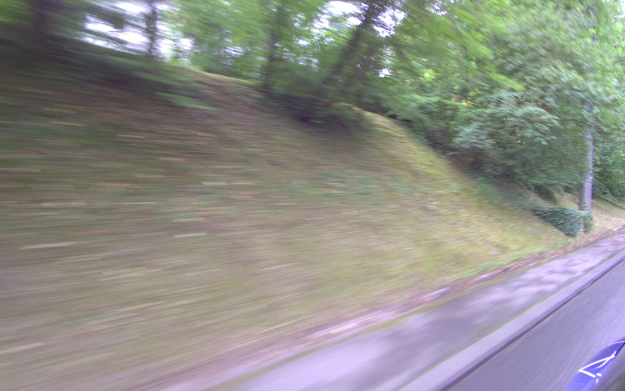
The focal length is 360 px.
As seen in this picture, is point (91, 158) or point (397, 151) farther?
point (397, 151)

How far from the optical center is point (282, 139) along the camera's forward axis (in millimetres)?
7528

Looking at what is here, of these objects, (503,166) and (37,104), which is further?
(503,166)

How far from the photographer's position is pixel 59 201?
146 inches

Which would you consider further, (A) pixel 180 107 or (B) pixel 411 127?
(B) pixel 411 127

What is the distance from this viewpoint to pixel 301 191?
19.9 ft

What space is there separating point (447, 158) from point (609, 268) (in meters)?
6.35

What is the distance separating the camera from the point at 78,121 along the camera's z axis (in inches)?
194

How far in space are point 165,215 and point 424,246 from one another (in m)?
4.22

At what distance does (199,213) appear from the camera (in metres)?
4.52

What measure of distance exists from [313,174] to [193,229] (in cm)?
305

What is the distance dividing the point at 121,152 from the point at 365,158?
18.5ft

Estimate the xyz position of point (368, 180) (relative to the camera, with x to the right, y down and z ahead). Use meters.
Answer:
(1.17, -0.30, 7.63)

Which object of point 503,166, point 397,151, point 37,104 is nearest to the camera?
point 37,104

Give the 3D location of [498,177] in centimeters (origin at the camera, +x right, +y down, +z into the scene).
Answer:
(707, -66, 1397)

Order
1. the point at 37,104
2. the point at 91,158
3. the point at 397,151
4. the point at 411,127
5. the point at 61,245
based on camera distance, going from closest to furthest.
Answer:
the point at 61,245
the point at 91,158
the point at 37,104
the point at 397,151
the point at 411,127

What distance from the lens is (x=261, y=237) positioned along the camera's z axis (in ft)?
15.1

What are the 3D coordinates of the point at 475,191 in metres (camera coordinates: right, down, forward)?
(4.72, -0.13, 10.64)

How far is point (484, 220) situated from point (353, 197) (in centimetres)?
423

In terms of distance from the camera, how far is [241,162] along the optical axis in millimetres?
6026

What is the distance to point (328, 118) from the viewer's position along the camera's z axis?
32.8ft

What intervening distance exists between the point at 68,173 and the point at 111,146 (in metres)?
0.91

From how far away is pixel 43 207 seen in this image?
11.8 feet
